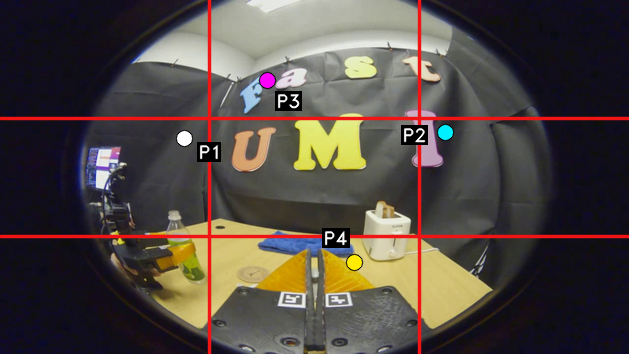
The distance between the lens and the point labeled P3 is 997 millimetres.
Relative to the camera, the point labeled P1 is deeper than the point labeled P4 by 351 millimetres.
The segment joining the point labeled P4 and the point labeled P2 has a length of 747 millimetres.
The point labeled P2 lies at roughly 525 millimetres from the camera.
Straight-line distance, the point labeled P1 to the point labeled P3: 822 millimetres.
